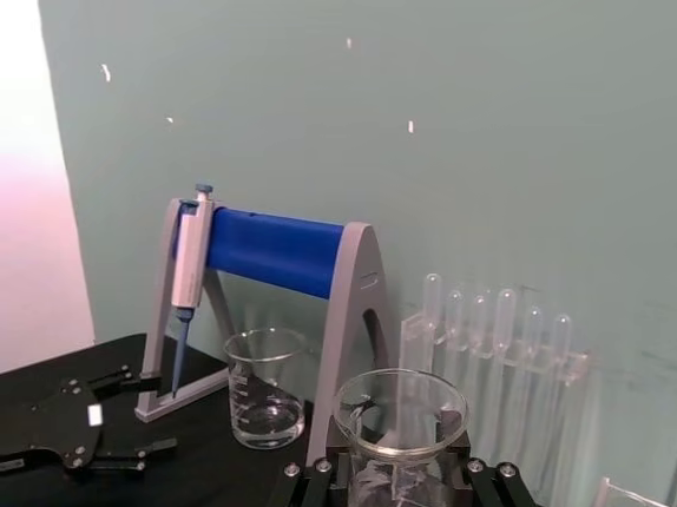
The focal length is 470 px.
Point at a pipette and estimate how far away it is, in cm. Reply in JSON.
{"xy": [197, 211], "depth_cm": 50.1}
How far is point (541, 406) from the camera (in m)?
0.419
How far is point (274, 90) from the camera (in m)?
0.549
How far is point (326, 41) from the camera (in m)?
0.489
